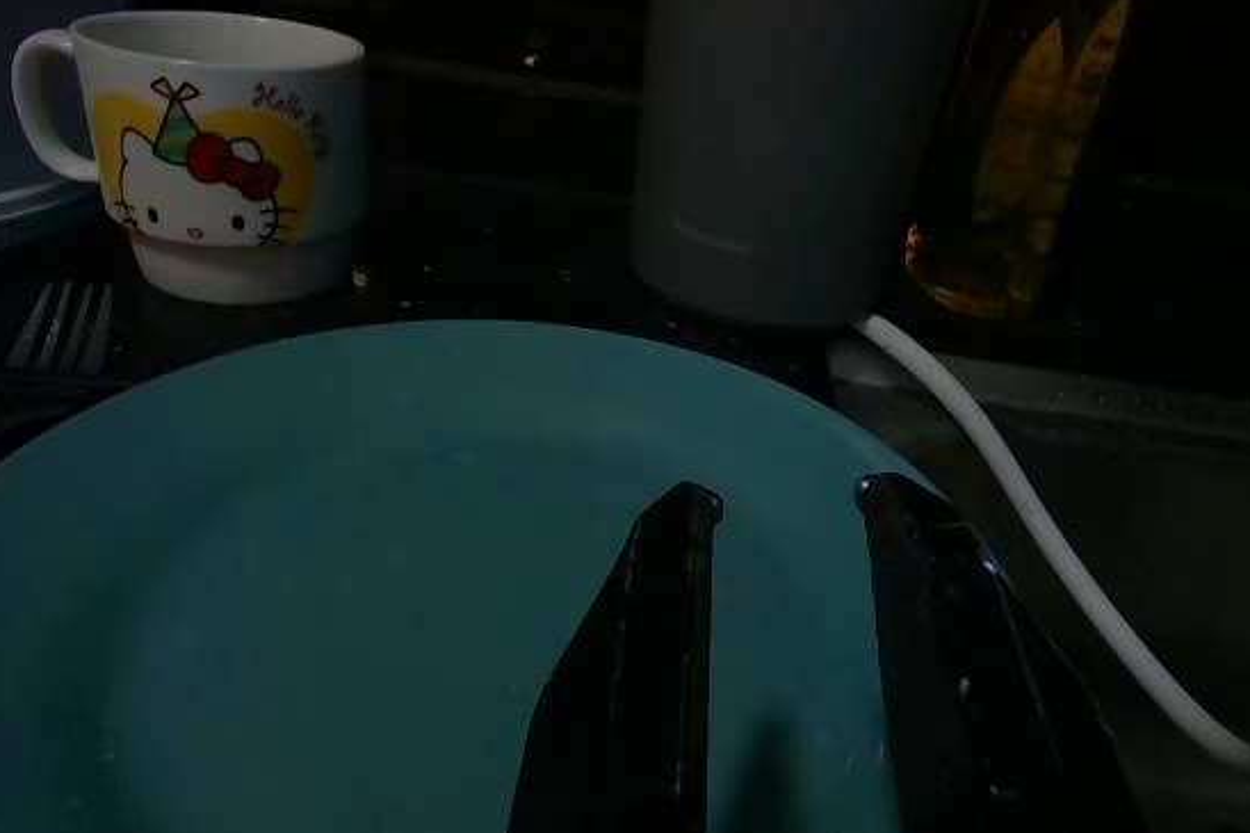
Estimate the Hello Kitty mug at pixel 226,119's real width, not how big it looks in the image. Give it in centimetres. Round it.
11 centimetres
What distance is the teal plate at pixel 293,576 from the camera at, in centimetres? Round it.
21 centimetres
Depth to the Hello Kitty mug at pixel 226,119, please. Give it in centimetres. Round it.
28 centimetres
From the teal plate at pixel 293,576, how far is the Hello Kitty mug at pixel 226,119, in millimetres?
156 millimetres
